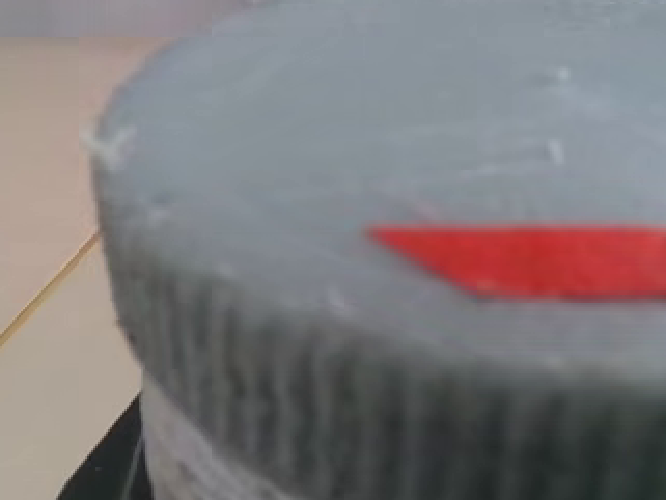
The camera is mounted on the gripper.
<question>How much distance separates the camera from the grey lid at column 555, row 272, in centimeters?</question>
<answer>The depth is 4.8 cm.</answer>
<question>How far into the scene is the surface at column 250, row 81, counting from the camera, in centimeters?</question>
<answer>It's about 6.4 cm away.</answer>
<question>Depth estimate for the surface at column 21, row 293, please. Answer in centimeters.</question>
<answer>Estimated at 40.4 cm.</answer>
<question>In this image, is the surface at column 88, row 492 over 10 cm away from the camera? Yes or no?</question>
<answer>no</answer>
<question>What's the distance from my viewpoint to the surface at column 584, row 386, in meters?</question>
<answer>The depth is 0.043 m.</answer>
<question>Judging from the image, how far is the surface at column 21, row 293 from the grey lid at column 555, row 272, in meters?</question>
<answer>I'd say 0.394 m.</answer>
